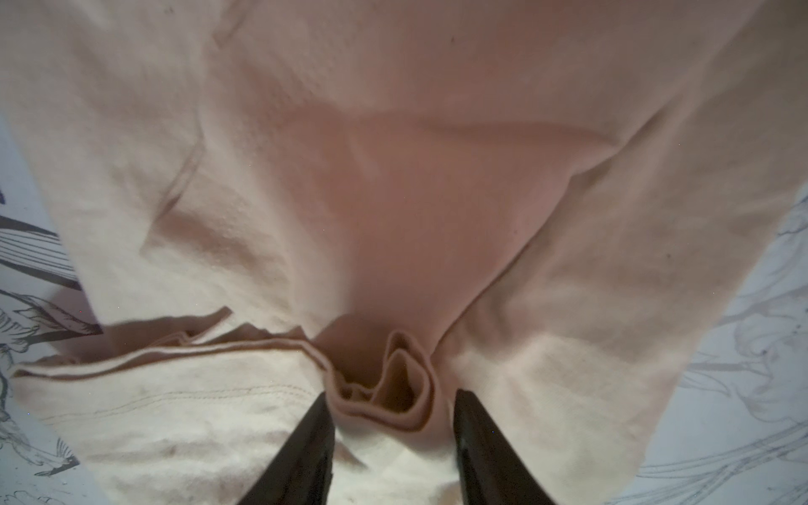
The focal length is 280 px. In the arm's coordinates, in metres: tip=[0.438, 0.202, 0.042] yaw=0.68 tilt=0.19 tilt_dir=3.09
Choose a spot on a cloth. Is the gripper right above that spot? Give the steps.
Cloth: at (301, 163)
Where the gripper would land: (405, 371)
Error right in the image ≈ -0.033 m
Error up in the image ≈ 0.073 m
Image right, in the arm's axes = (cos(yaw), sin(yaw)) = (cos(0.68), sin(0.68)) = (0.778, 0.629)
Image up, in the arm's axes = (-sin(yaw), cos(yaw)) = (-0.629, 0.778)
Move = error right × image right + error up × image up = -0.033 × (0.778, 0.629) + 0.073 × (-0.629, 0.778) = (-0.072, 0.036) m
Goal = tip + move = (0.438, 0.202) + (-0.072, 0.036) = (0.366, 0.238) m
Length of the move = √((-0.072)² + 0.036²) = 0.080 m
Lined up (within 0.02 m)? 0.080 ≥ 0.02, so no
